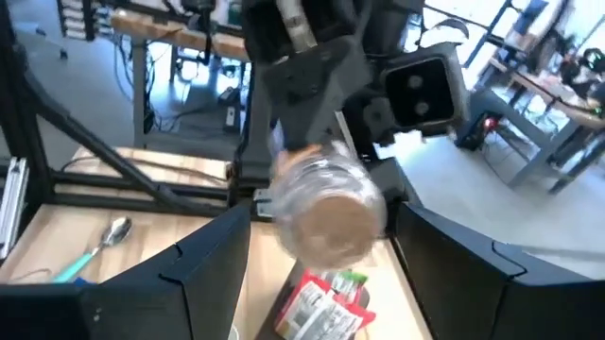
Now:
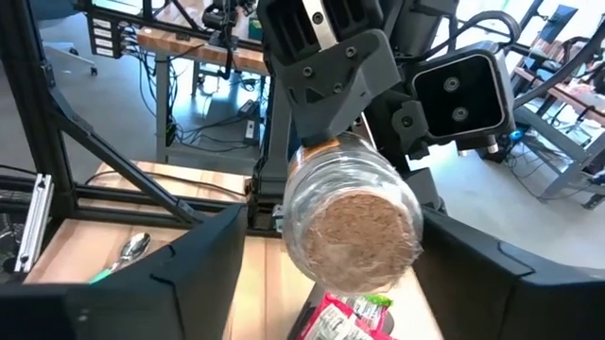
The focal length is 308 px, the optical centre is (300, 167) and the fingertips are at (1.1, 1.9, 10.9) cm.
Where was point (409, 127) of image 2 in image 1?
[378, 121]
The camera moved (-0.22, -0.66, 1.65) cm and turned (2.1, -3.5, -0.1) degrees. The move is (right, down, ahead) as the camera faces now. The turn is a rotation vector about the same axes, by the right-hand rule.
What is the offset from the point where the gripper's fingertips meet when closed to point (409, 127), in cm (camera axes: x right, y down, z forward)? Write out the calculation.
Match in image 1: (378, 121)
Lens distortion: small, but the shift is too small to rely on once the turn is undone
Estimated depth ~ 18.6 cm
Right of the camera = (x - centre x) * depth / focal length = (409 - 300) * 18.6 / 308 = 6.6 cm
Down from the camera = (y - centre y) * depth / focal length = (127 - 167) * 18.6 / 308 = -2.4 cm
From the fingertips = (right, down, depth) - fingertips = (6.6, -2.4, 18.6) - (1.1, 1.9, 10.9) = (5.5, -4.3, 7.7) cm
Between the fingers? no
